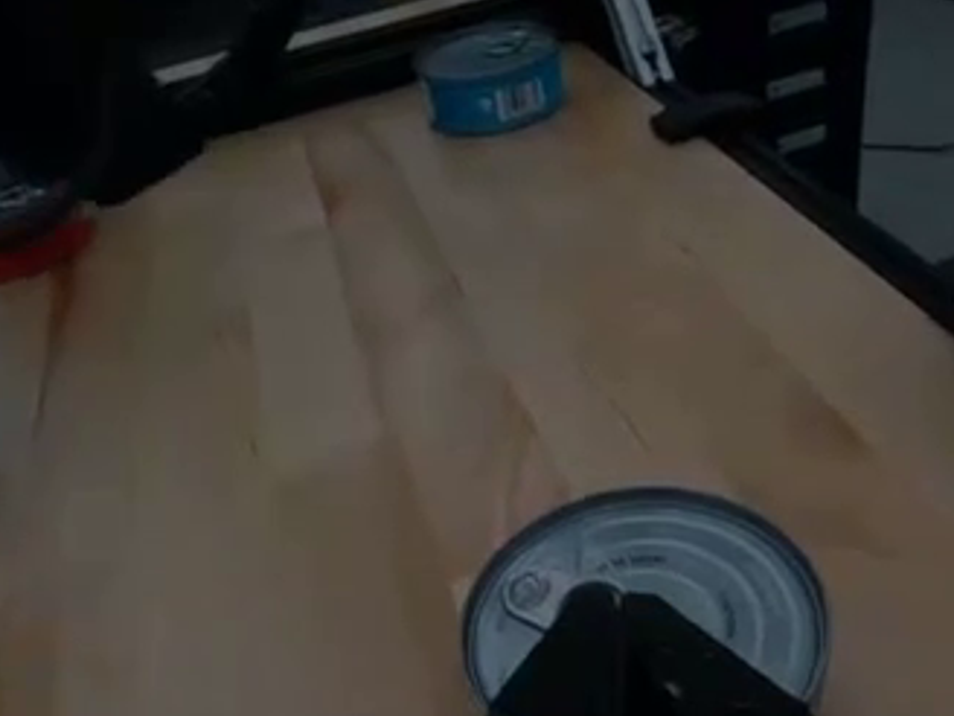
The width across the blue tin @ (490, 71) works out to 0.08 m.
